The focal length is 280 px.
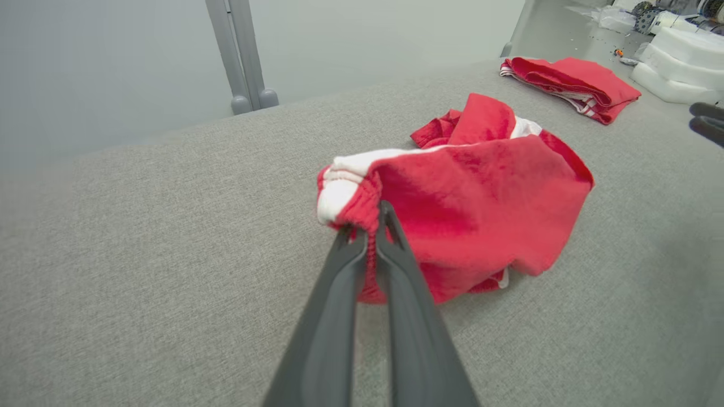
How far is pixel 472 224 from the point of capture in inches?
5.66

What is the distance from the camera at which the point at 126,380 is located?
0.491 ft

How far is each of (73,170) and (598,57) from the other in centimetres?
258.4

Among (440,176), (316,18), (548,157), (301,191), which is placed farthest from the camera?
(316,18)

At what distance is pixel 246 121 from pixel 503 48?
1.10 metres

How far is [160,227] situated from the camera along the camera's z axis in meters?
0.22

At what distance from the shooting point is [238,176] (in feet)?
0.86

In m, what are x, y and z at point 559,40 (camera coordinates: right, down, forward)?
(1.475, -1.146, 2.000)

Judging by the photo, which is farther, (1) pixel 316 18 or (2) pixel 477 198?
(1) pixel 316 18

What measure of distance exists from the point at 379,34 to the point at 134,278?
754 millimetres

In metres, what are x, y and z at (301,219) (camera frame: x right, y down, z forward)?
(-0.050, 0.021, 0.231)

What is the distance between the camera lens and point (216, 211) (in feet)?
0.76

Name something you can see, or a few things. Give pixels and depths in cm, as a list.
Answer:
- gathered elastic waistband (340,187): 9.7 cm

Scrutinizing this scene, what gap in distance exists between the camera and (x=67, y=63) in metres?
0.43

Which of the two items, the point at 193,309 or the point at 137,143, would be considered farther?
the point at 137,143

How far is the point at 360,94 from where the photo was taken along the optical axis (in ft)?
1.36

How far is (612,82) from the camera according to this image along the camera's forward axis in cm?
43.8

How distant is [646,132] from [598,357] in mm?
388
